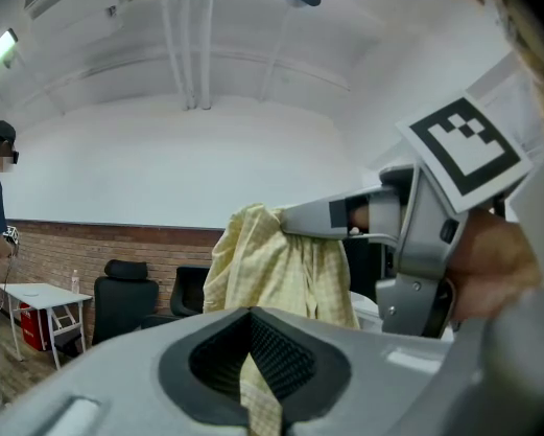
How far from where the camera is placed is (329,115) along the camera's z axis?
2.150 m

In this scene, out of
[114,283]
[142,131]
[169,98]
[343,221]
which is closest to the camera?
[343,221]

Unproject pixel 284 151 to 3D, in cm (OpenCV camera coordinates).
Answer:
(14.5, -72.9, 167.5)

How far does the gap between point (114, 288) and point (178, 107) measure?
6.475ft

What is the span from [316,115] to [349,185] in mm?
1125

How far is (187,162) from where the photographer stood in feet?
4.318

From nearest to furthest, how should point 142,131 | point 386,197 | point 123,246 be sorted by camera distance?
1. point 386,197
2. point 123,246
3. point 142,131

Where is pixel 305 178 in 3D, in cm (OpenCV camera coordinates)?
(35.4, -42.0, 165.4)

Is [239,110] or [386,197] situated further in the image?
[239,110]

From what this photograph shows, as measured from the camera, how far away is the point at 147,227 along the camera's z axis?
3.747 ft

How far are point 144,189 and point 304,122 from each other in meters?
1.996

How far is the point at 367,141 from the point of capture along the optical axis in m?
1.643

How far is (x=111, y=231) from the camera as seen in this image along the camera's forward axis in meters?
1.013

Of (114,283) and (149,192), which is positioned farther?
(149,192)

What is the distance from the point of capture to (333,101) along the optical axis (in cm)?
192.3

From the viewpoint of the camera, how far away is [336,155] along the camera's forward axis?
1922 millimetres

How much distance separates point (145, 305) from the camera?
882mm

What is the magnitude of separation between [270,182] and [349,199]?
1441 mm

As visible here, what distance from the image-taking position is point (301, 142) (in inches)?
70.48

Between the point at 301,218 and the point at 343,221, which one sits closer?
the point at 343,221

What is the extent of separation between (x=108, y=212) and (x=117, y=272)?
1.848ft

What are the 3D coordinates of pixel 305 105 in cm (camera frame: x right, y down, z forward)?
(49.5, -157.7, 198.6)

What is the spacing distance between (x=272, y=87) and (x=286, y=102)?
12.34 inches
